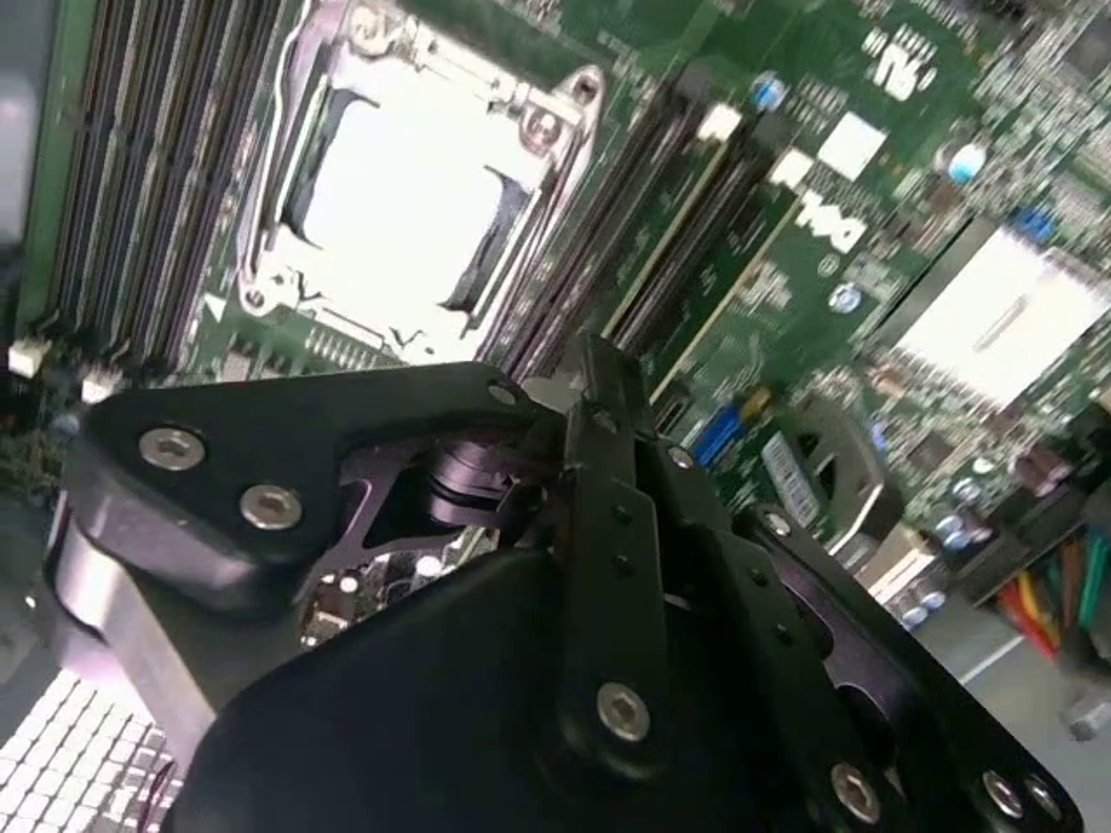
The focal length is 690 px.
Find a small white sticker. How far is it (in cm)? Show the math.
Pixel: (854, 139)
Endpoints: (833, 132), (871, 160)
Span in the image = √((871 - 833)² + (160 - 132)²) = 47 px
Real span ≈ 1.3 cm
Depth = focal length × real span / span in the image = 690 × 1.3 / 47 = 19.1 cm
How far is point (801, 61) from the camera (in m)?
0.17
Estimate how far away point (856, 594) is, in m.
0.11
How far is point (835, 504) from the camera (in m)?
0.16
